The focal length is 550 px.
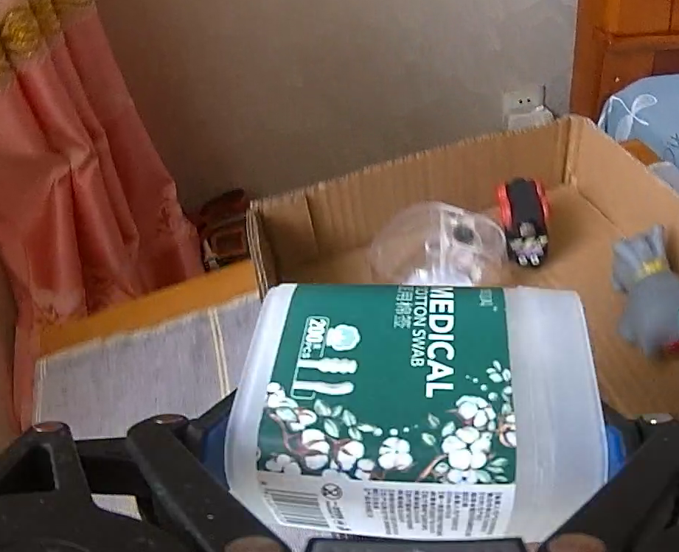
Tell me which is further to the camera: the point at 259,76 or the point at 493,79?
the point at 493,79

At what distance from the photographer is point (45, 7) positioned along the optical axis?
0.470 metres

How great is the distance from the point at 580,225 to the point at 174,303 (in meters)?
0.306

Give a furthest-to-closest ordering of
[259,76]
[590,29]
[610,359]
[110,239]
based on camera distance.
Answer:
[259,76], [590,29], [110,239], [610,359]

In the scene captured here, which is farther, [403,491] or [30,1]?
[30,1]

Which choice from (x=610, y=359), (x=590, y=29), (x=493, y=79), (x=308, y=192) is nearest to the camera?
(x=610, y=359)

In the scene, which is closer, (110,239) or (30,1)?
(30,1)

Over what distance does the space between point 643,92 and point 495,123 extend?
333 mm

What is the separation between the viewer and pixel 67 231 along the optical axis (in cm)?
56.6

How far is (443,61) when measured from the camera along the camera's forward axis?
0.883 meters

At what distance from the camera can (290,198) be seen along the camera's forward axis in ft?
1.150

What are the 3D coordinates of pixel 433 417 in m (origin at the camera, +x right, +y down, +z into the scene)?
(0.018, 0.028, 0.105)

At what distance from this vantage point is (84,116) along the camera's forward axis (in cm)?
56.7

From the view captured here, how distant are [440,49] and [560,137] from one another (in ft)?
1.840

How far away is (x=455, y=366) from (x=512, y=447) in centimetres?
2.1

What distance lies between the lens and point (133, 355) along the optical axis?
0.365 m

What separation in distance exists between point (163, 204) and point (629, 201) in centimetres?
59.7

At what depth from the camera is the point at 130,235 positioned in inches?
25.86

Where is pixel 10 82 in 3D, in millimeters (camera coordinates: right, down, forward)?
(-327, -181, 441)

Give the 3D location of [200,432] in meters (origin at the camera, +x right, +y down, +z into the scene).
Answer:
(-0.030, 0.032, 0.109)

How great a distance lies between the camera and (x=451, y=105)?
94.7 centimetres

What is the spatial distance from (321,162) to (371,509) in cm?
91.3

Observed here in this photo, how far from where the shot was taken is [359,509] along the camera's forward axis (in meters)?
0.103
